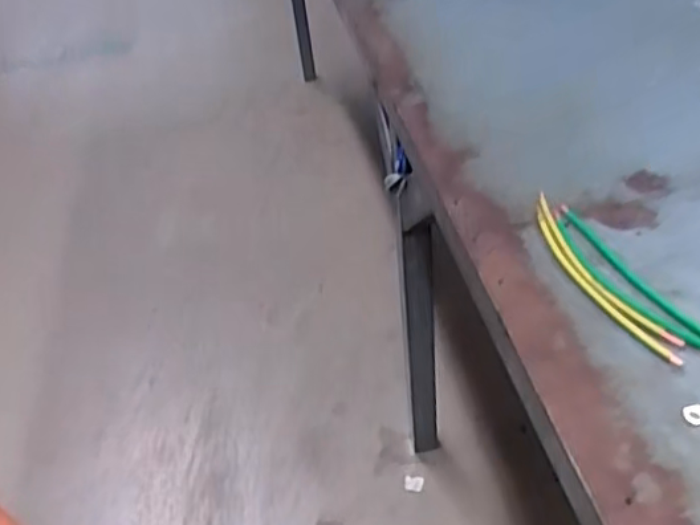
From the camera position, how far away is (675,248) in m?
0.624

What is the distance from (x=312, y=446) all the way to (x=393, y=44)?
2.142ft

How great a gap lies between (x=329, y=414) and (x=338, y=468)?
14.3 centimetres

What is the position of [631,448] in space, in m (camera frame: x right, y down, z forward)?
(0.173, 0.115, 0.473)

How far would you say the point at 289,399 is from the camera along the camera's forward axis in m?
1.395

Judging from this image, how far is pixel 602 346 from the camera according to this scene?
1.773 feet

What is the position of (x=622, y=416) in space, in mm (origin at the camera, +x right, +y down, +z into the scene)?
(174, 99, 491)

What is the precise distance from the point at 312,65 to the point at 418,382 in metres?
1.450

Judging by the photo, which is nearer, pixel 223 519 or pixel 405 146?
pixel 405 146

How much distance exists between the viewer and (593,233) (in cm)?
64.1

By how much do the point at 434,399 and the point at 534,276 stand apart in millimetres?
631

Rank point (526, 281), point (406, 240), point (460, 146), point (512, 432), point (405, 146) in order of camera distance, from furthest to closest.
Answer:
point (512, 432) > point (406, 240) > point (405, 146) > point (460, 146) > point (526, 281)

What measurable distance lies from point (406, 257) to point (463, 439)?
0.343 m

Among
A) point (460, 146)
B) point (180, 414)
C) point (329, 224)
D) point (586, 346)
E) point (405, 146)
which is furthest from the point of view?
point (329, 224)

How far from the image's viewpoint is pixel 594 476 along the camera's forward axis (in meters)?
0.461

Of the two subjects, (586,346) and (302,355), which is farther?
(302,355)

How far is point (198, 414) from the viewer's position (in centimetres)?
138.9

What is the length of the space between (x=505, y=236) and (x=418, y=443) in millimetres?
670

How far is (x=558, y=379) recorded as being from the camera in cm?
51.6

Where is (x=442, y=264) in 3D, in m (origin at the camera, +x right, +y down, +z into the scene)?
(0.124, 0.003, 1.027)

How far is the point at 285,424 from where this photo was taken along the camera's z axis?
4.496 feet

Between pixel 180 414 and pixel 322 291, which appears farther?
pixel 322 291

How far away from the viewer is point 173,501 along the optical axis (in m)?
1.207
